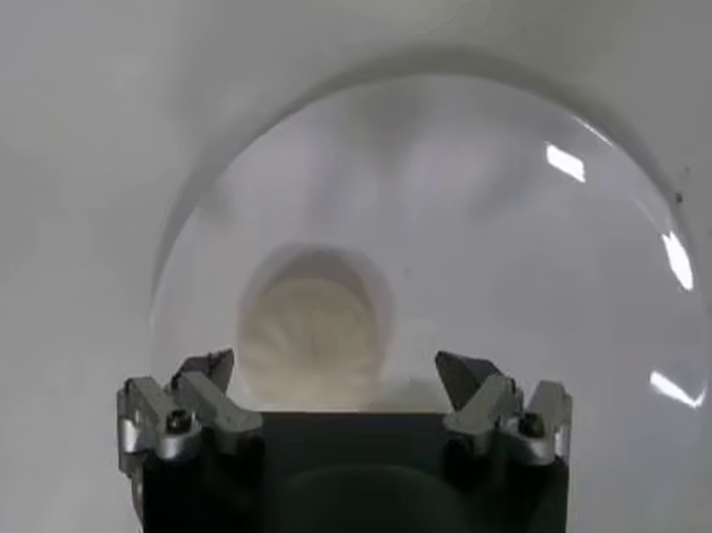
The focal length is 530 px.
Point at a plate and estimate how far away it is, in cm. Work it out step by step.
Location: (494, 218)
Endpoints: (211, 185), (705, 368)
Size in the image = sqrt((705 - 211)**2 + (368 - 185)**2) = 527 px
Physical size ~ 31.2 cm
Depth = focal length * physical size / size in the image = 530 * 31.2 / 527 = 31.4 cm
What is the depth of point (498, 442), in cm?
15.2
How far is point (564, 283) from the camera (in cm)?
31.7
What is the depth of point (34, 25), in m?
0.29
